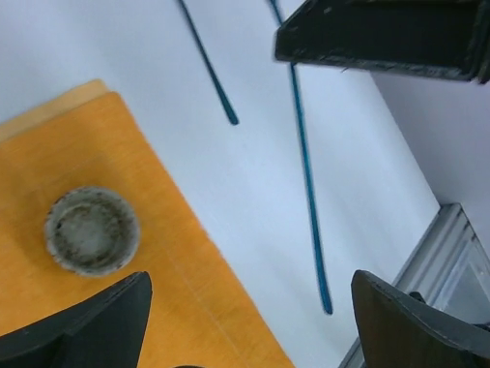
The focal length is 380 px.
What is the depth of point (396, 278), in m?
0.569
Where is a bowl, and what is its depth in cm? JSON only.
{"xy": [91, 230], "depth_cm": 32.5}
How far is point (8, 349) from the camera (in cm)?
7.4
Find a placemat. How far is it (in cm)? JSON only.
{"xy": [20, 165], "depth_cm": 30.4}
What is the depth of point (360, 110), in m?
0.556
